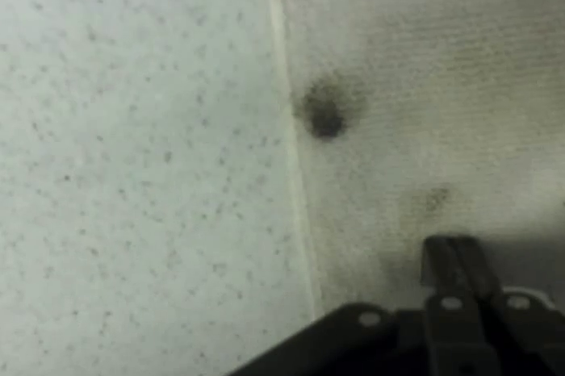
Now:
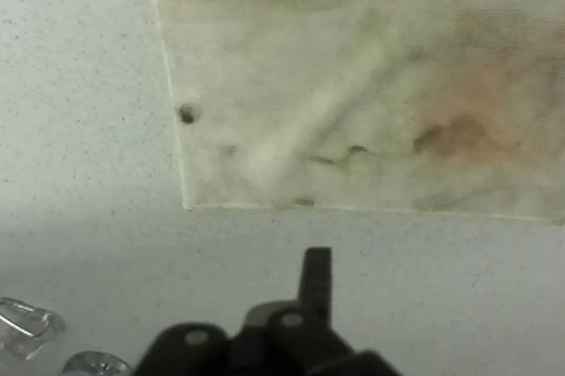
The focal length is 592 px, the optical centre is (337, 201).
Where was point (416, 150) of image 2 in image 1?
out of view
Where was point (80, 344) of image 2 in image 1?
out of view
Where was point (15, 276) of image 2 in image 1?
out of view
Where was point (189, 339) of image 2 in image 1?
on the gripper
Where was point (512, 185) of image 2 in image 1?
out of view
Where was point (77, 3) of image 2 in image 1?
out of view
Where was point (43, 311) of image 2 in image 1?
out of view
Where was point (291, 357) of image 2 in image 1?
on the gripper
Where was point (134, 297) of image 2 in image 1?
out of view
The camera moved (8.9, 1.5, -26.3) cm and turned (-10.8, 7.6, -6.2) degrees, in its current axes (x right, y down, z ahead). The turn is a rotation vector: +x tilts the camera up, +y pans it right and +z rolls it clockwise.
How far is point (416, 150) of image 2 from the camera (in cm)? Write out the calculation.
Same point in image 1: out of view, so can't triangulate
Depth ~ 42.3 cm
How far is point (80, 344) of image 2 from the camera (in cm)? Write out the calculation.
Same point in image 1: out of view, so can't triangulate
Depth ~ 60.5 cm
